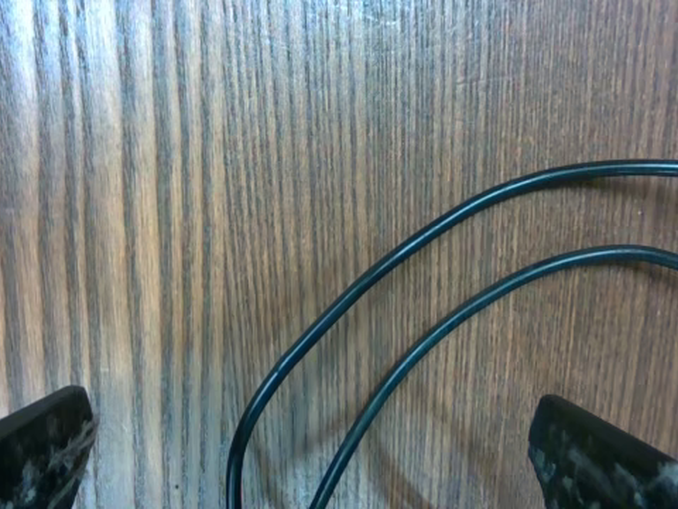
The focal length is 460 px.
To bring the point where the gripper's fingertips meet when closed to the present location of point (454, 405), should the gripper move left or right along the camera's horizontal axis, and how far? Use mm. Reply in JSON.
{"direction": "right", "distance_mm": 35}

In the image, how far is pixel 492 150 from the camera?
10.7cm

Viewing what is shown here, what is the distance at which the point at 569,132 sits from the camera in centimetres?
10.7

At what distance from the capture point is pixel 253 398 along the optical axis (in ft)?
0.363

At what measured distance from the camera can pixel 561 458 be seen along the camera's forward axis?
0.087m

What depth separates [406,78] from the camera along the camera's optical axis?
0.338 feet

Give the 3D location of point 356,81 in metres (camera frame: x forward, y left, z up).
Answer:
(0.103, -0.004, 0.039)

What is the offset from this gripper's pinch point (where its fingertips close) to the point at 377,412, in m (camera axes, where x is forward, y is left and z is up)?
(0.019, -0.015, -0.005)

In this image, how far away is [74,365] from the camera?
0.112m

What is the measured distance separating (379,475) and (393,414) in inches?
0.70

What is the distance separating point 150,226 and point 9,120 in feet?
0.131

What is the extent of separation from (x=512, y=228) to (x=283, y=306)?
0.058 meters

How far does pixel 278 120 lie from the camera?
4.08 inches

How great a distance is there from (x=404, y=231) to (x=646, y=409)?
78mm

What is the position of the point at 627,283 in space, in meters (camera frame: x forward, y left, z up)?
(0.114, -0.070, -0.007)

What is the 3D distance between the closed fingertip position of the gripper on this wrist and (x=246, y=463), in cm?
3.6

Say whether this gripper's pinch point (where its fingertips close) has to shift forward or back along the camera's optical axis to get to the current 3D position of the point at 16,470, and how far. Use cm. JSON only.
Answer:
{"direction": "back", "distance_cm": 2.5}

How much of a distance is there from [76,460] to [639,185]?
0.137 meters

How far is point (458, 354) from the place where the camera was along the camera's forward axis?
11.5 centimetres

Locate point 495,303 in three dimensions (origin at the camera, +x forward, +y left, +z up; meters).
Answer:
(0.113, -0.038, -0.012)

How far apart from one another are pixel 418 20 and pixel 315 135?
0.033m

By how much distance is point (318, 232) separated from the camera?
0.108m
